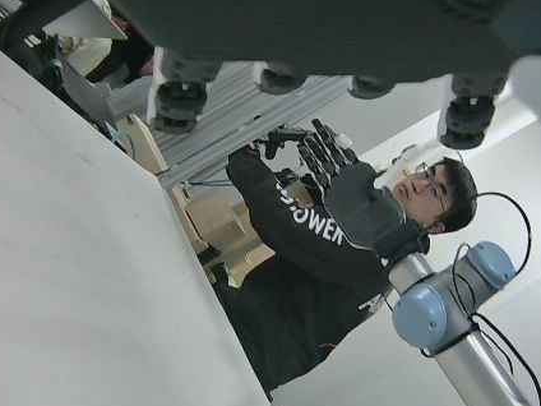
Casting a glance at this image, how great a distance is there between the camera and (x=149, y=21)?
0.093 meters

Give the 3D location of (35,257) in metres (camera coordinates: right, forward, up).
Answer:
(-0.249, 0.647, -0.058)

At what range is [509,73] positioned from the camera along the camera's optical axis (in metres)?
0.098

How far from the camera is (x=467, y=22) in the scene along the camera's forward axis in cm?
8.7

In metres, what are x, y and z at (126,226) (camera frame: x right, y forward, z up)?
(-0.242, 1.024, -0.041)

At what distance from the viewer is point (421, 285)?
30.38 inches

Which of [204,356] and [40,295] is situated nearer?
[40,295]

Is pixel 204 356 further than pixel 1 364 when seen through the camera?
Yes

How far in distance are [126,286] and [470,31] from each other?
0.819m

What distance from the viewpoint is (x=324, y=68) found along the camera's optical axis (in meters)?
0.101

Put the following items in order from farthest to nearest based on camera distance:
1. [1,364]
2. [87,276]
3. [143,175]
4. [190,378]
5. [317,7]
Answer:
1. [143,175]
2. [190,378]
3. [87,276]
4. [1,364]
5. [317,7]

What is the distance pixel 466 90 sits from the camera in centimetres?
17.5

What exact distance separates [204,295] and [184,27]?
1220mm

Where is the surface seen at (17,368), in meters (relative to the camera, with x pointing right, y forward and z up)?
(-0.211, 0.507, -0.138)

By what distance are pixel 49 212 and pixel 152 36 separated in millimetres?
698

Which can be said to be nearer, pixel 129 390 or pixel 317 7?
pixel 317 7

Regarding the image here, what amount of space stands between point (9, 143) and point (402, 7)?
746 mm

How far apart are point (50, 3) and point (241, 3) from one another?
965mm

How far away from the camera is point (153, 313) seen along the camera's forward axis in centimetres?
90.4

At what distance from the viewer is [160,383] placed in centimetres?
77.2

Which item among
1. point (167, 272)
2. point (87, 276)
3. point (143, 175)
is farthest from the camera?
point (143, 175)

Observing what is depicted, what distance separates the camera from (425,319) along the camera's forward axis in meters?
0.745

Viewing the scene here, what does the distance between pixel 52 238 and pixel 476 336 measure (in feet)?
1.772
